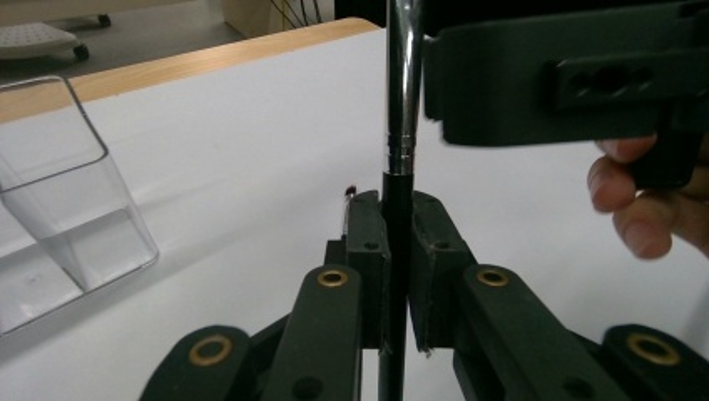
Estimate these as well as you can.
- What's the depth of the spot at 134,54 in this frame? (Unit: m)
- 1.608 m
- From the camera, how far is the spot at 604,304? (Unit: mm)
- 238 mm
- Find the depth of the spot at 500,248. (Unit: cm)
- 26.5 cm
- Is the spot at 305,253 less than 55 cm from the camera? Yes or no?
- yes
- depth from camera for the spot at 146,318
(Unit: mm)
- 205 mm
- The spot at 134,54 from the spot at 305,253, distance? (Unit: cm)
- 179.9 cm
